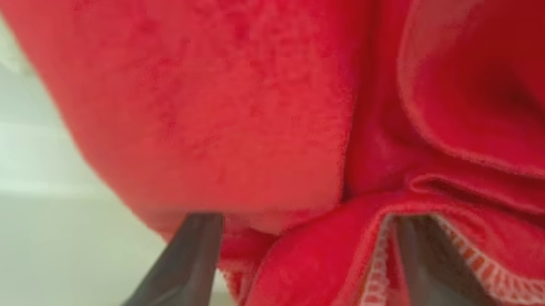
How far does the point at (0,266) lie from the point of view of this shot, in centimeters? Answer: About 20.3 cm
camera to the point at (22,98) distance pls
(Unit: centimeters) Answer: About 14.2 cm
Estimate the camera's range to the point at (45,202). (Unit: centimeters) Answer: About 16.9 cm
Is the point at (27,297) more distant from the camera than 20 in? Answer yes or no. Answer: No
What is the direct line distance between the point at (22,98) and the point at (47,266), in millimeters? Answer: About 97 mm
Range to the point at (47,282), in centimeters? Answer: About 22.2 cm
